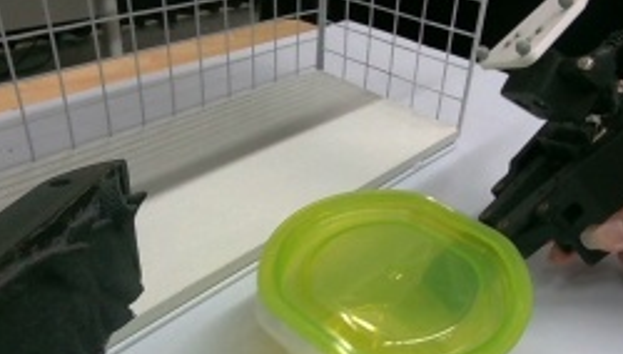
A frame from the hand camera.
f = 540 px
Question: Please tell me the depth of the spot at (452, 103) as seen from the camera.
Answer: 48.0 cm

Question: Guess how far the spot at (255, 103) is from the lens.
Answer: 44.1 cm

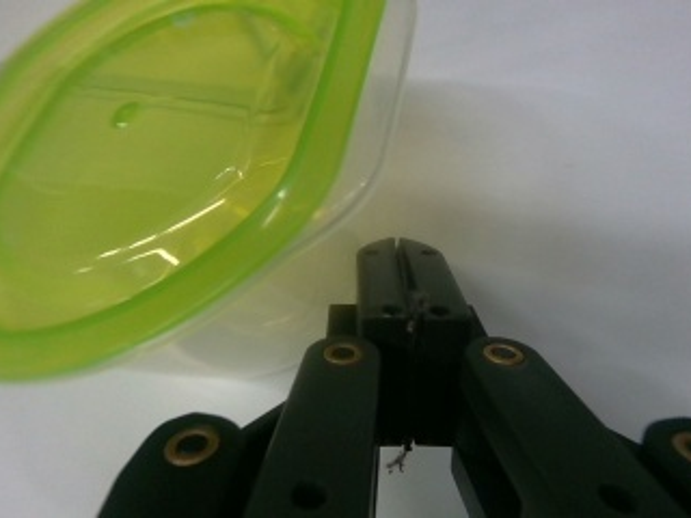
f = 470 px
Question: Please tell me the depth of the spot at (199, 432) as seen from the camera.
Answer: 6.0 cm

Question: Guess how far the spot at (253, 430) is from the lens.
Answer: 6.4 cm

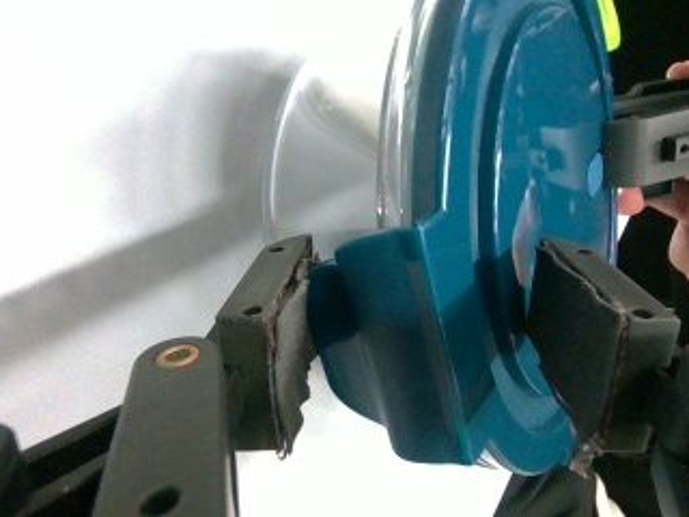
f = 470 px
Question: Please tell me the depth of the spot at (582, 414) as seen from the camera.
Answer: 8.1 cm

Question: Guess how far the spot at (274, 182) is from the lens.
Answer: 16.8 cm

